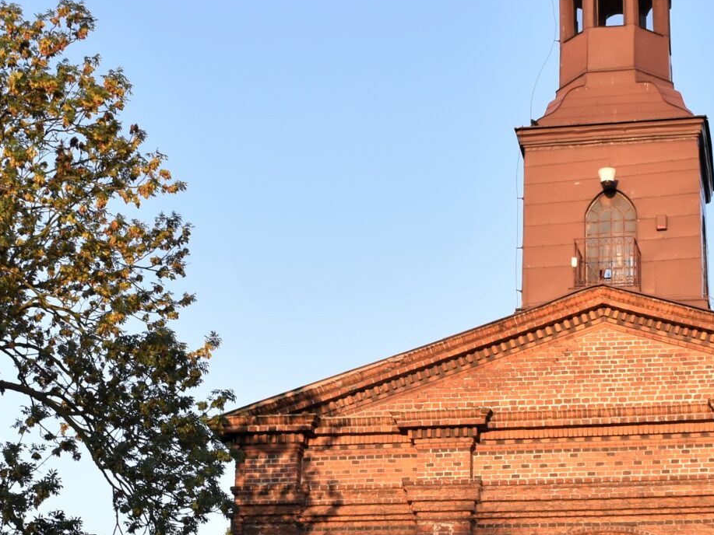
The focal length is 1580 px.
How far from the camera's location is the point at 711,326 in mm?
25824

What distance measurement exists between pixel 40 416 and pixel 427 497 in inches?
256

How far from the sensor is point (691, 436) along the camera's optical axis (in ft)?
83.2

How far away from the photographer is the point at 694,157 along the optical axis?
30.5 m

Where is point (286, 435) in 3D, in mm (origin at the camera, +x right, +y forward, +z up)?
(-1192, 26871, -2873)

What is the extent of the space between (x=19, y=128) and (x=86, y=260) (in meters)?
2.09

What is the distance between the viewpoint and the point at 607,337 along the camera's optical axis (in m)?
26.5

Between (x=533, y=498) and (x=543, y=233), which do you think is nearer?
(x=533, y=498)

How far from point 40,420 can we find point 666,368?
1020 cm

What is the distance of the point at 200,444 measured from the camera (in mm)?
23840

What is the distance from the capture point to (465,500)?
25.6 m

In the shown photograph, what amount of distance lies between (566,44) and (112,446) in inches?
564

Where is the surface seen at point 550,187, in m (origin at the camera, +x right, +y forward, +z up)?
(3.79, 31.25, 1.55)

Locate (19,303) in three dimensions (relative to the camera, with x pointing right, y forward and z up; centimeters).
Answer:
(-473, 2232, -52)

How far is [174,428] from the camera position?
23510 mm

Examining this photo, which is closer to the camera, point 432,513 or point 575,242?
point 432,513

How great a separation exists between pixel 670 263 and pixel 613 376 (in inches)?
182

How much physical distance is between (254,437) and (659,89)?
11.2 m

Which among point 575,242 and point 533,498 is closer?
point 533,498

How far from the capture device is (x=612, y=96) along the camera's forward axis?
31.7 metres

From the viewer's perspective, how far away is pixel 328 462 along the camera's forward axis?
1053 inches
